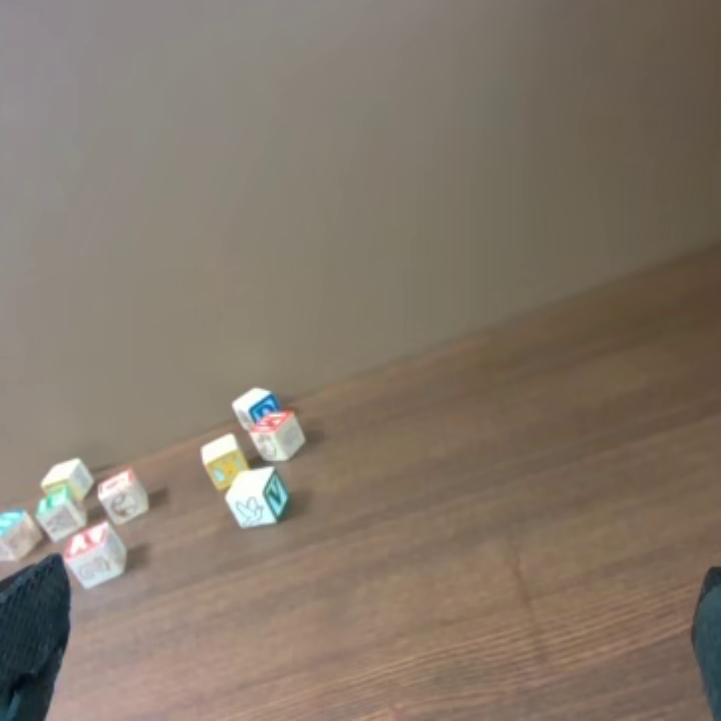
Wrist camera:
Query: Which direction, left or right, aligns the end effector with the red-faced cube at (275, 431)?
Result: Left, no doubt.
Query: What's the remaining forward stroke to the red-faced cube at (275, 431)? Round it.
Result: Approximately 39 cm.
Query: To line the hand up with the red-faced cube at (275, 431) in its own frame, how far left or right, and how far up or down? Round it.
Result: Shift 9 cm to the left and 20 cm down.
